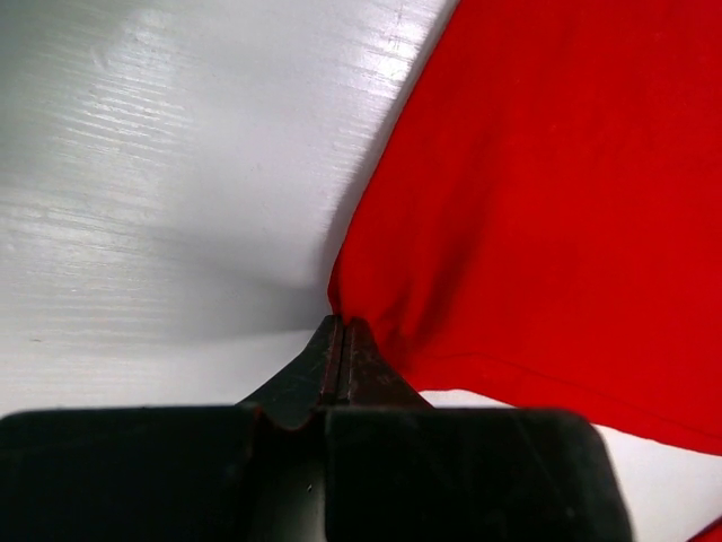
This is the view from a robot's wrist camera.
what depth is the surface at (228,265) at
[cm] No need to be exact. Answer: 14cm.
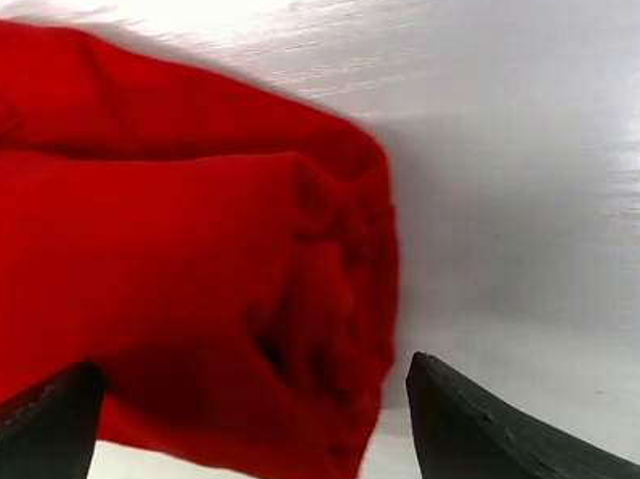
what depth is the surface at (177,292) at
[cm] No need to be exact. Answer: 13cm.
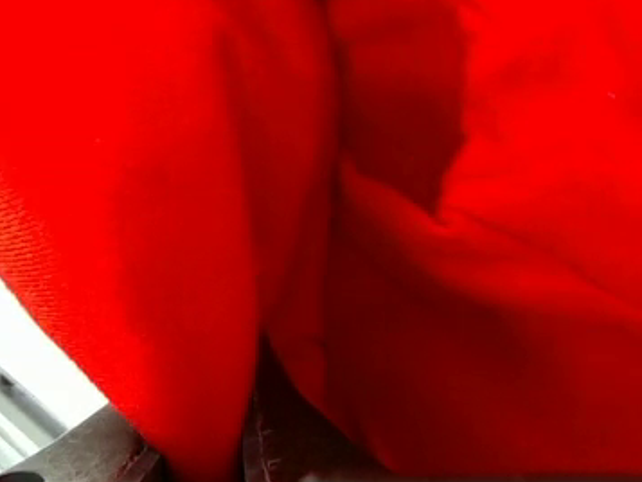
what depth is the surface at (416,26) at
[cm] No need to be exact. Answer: 11cm.
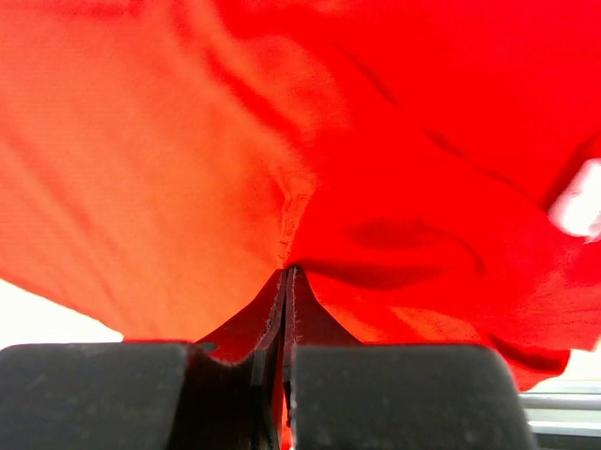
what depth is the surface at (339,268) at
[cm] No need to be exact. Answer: 17cm.
